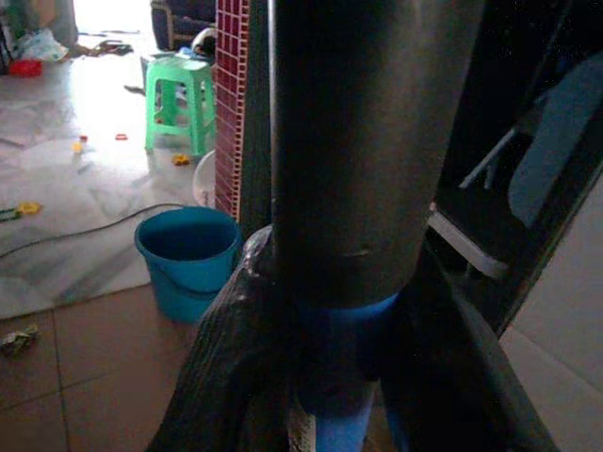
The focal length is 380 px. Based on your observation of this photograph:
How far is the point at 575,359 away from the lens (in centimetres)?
50.3

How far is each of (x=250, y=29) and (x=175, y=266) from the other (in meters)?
0.625

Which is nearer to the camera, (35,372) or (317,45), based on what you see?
(317,45)

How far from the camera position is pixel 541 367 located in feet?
1.820

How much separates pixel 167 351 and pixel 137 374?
0.087m

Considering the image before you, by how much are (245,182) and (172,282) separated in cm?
40.4

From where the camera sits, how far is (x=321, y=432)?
8.7 centimetres

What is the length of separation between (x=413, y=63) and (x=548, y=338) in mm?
618

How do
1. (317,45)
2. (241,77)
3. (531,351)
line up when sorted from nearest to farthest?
(317,45) → (531,351) → (241,77)

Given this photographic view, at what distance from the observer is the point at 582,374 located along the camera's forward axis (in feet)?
1.596

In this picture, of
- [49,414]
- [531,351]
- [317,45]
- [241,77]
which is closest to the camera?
[317,45]

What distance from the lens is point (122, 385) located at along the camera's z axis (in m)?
0.913

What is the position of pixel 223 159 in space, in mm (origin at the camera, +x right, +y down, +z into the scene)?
(-262, -205, 1261)

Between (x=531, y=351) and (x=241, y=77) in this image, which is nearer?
(x=531, y=351)

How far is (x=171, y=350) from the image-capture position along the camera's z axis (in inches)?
39.29

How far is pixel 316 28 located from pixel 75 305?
1.233 metres

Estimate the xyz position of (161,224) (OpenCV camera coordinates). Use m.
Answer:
(-0.402, 0.009, 1.084)

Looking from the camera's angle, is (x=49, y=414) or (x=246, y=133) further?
(x=246, y=133)

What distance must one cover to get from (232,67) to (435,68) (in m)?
1.093

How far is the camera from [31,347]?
3.159 ft

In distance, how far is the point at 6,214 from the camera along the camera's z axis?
4.511 ft

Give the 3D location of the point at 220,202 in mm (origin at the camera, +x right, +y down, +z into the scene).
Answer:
(-293, -67, 1365)

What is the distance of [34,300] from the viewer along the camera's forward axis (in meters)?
1.079
